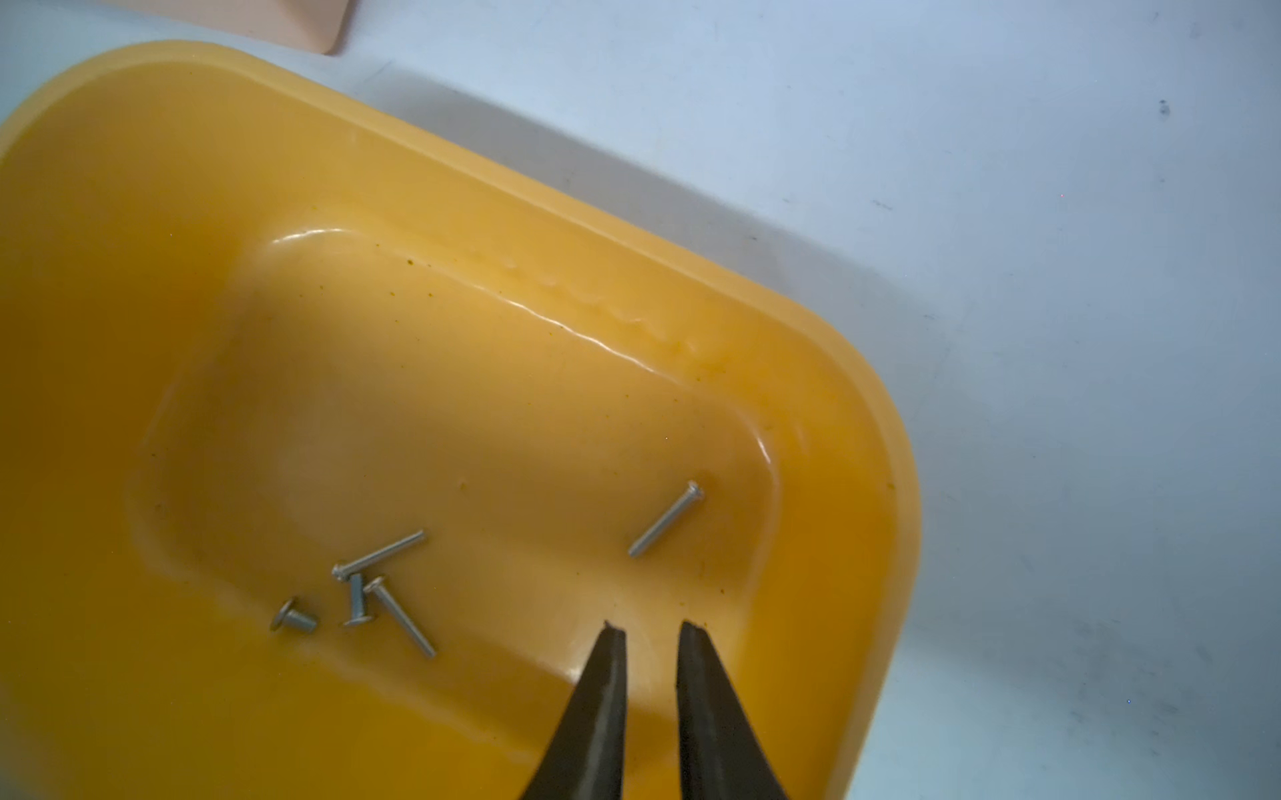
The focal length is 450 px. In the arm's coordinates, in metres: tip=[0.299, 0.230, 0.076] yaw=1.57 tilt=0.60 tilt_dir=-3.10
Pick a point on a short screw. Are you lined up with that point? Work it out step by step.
Short screw: pixel (291, 618)
Where the gripper would land if lowered straight down: (649, 574)
Gap right in the picture ≈ -0.125 m
Gap up in the picture ≈ -0.013 m
Picture right, in the arm's axes = (cos(yaw), sin(yaw)) = (cos(1.57), sin(1.57)) = (0.001, 1.000)
Picture up, in the arm's axes = (-sin(yaw), cos(yaw)) = (-1.000, 0.001)
Move = gap right × picture right + gap up × picture up = -0.125 × (0.001, 1.000) + (-0.013) × (-1.000, 0.001) = (0.013, -0.125) m
New position = tip + move = (0.299, 0.230) + (0.013, -0.125) = (0.312, 0.105) m
Distance to move = √(0.013² + (-0.125)²) = 0.126 m
Lined up (within 0.02 m)? 0.126 ≥ 0.02, so no
